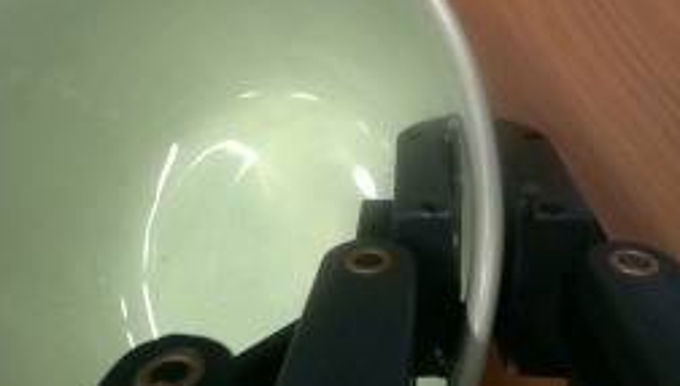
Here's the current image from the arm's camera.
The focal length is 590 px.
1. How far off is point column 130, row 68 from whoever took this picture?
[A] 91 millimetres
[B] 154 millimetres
B
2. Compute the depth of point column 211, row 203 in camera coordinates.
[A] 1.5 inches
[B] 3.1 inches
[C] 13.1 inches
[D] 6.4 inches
D
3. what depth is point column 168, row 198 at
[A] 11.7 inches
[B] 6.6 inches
B
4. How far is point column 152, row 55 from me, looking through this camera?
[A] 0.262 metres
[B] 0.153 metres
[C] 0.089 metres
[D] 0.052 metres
B
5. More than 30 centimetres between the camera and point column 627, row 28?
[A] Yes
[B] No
B
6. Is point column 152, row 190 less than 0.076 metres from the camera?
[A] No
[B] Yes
A
